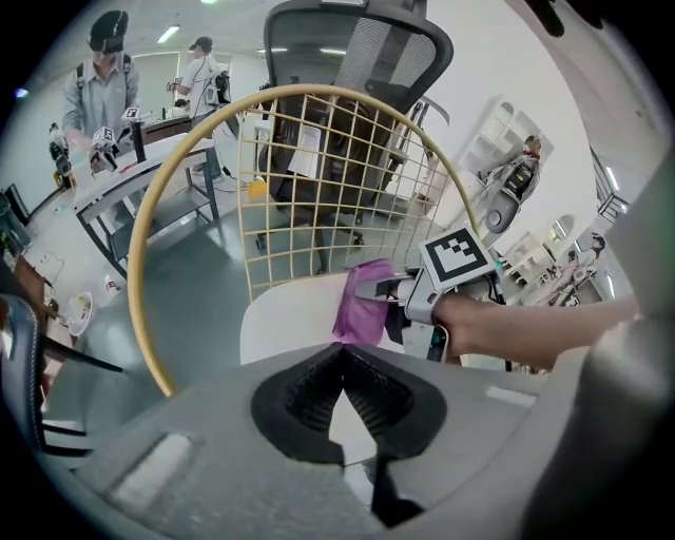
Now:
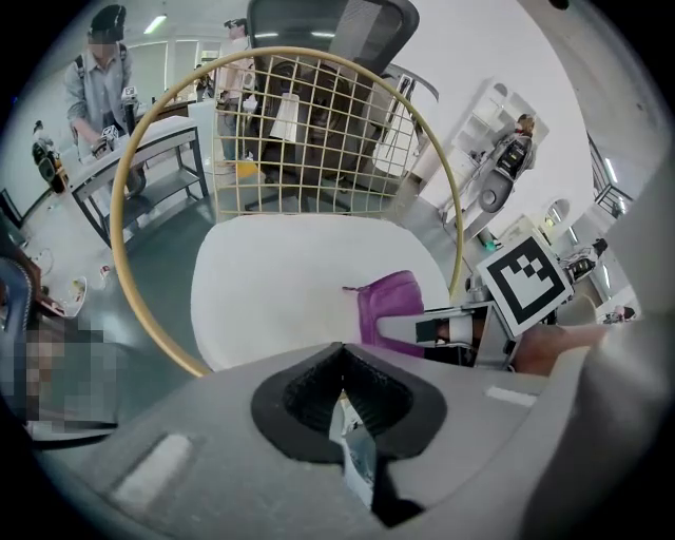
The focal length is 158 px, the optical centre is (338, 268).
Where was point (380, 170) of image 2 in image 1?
[390, 194]
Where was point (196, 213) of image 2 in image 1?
[207, 237]
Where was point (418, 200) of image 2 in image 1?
[425, 222]
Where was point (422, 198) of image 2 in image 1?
[429, 219]
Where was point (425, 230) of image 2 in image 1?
hidden
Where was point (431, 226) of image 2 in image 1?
hidden
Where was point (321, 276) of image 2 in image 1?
hidden
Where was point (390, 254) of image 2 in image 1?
hidden
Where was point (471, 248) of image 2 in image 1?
hidden
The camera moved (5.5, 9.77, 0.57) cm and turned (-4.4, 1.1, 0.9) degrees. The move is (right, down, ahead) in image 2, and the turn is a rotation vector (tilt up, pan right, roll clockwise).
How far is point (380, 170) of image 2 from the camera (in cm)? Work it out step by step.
In image 1: (390, 194)
Lens distortion: too large to triangulate
Estimated depth ~ 120.5 cm
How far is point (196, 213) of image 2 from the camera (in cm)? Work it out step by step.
In image 1: (207, 237)
Lens distortion: too large to triangulate
Estimated depth ~ 71.9 cm
